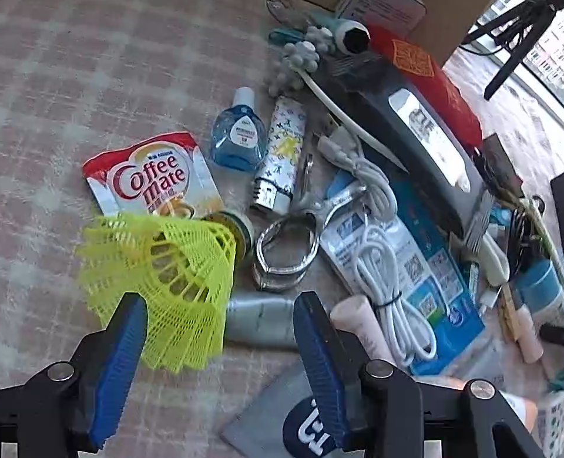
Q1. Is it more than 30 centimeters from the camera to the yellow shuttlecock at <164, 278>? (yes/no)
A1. No

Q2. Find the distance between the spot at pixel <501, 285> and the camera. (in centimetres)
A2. 24.9 centimeters

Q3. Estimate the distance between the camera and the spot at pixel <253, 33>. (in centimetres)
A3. 23.7 centimeters

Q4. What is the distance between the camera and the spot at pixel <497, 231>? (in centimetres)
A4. 23.9 centimeters

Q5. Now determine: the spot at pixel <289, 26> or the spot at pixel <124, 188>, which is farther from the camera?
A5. The spot at pixel <289, 26>

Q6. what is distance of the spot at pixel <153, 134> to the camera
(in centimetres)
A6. 17.6 centimeters

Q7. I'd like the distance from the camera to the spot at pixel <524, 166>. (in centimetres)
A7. 37.5 centimeters

